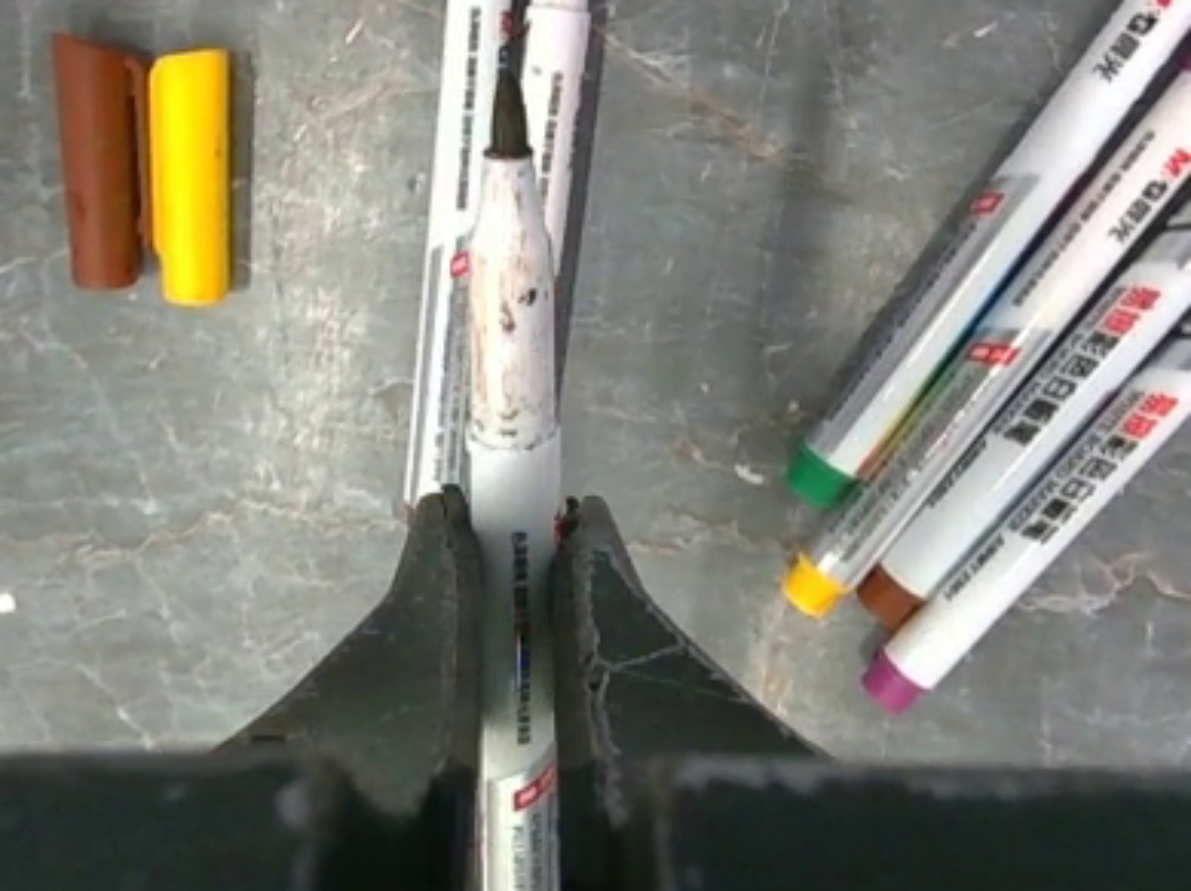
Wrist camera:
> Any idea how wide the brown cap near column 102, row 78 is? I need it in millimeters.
about 12mm
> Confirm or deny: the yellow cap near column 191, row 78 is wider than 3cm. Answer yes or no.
no
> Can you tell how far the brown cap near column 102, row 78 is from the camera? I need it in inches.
about 8in
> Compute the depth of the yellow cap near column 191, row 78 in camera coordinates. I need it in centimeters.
about 19cm
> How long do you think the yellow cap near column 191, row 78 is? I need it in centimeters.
about 4cm
